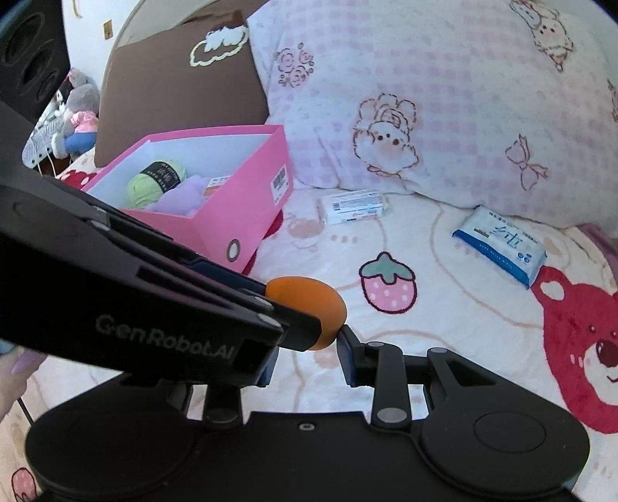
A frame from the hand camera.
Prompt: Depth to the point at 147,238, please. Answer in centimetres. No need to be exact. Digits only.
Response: 12

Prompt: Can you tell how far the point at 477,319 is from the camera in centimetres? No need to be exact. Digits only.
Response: 26

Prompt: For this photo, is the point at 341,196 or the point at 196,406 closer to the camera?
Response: point at 196,406

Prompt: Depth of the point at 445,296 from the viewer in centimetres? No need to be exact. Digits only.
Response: 28

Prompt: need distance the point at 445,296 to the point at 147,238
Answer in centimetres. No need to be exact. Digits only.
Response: 28

